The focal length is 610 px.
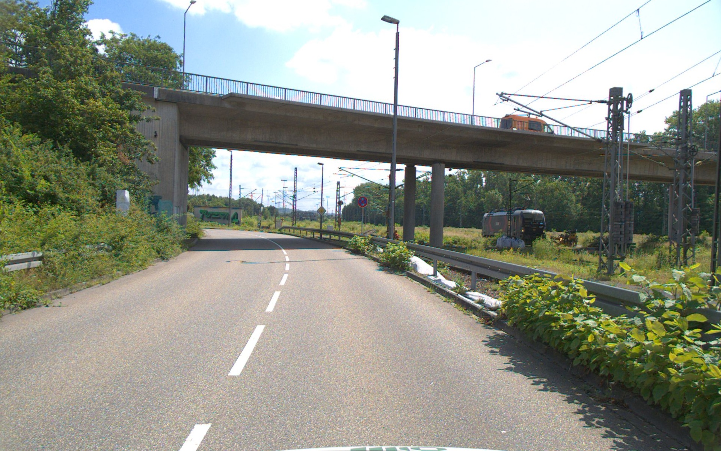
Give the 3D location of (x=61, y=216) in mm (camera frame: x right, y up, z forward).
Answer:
(-7717, 130, 15323)

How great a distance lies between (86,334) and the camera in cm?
819

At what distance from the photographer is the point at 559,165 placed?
164ft

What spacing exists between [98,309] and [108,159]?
14.6 meters

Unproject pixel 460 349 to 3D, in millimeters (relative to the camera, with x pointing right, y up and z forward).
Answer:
(1141, -1464, 7305)

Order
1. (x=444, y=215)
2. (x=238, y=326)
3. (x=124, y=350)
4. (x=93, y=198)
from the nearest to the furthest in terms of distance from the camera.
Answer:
(x=124, y=350) < (x=238, y=326) < (x=93, y=198) < (x=444, y=215)

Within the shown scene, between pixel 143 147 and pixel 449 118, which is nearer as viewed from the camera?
pixel 143 147

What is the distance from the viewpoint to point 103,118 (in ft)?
80.4

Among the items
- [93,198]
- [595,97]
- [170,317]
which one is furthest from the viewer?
[595,97]

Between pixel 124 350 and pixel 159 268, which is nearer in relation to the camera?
pixel 124 350

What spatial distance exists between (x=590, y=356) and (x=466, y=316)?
13.9 ft

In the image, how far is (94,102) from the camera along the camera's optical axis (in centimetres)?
2590

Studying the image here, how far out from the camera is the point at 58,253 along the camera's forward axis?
1277cm

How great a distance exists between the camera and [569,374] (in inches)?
240

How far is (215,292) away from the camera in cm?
1307

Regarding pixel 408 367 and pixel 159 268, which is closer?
pixel 408 367

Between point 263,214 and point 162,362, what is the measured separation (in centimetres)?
7394

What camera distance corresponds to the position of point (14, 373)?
6125 millimetres

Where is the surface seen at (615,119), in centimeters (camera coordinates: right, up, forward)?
(963, 378, 2347)

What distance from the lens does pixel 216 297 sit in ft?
40.1

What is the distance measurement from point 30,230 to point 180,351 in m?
8.66

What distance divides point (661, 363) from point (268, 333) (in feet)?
16.9

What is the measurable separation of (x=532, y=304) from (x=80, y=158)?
21888 millimetres
